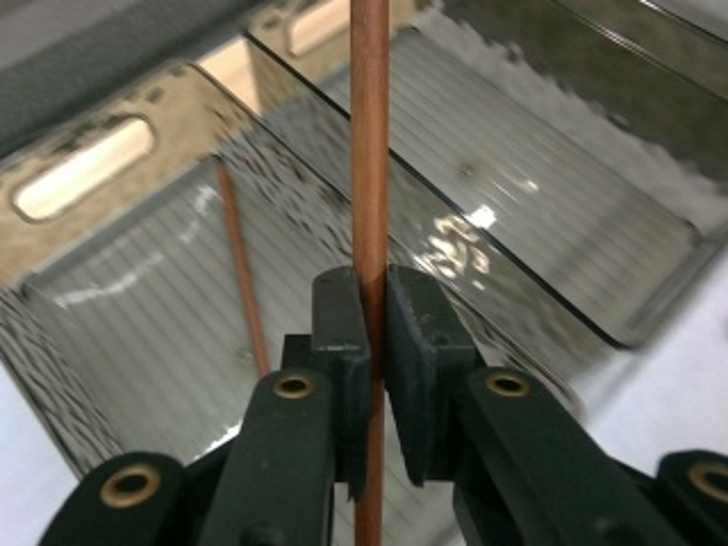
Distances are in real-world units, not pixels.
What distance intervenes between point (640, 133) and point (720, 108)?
1.78 inches

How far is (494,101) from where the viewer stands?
1.178 feet

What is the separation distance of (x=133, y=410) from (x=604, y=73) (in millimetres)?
327

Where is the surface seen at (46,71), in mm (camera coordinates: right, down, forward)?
(-854, -543, 1263)

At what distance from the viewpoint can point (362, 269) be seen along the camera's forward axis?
0.300ft

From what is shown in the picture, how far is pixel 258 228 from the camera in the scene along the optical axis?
11.88 inches

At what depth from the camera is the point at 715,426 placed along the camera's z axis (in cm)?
26.6

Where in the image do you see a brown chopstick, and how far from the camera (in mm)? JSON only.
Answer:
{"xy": [369, 137], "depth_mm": 88}

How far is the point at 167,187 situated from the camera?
1.026 feet

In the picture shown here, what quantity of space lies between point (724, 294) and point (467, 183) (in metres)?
0.161

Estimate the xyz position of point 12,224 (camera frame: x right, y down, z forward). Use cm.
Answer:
(-19.0, -2.6, 25.2)

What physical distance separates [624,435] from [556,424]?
0.774 feet

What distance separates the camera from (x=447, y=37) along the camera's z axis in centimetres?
37.7

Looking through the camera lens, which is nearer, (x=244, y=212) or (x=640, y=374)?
(x=640, y=374)

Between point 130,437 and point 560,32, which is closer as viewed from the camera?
point 130,437

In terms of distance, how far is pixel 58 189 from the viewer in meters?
0.261

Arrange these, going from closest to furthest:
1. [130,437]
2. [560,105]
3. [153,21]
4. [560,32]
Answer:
[130,437] < [560,32] < [560,105] < [153,21]

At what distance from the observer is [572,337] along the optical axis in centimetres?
21.9
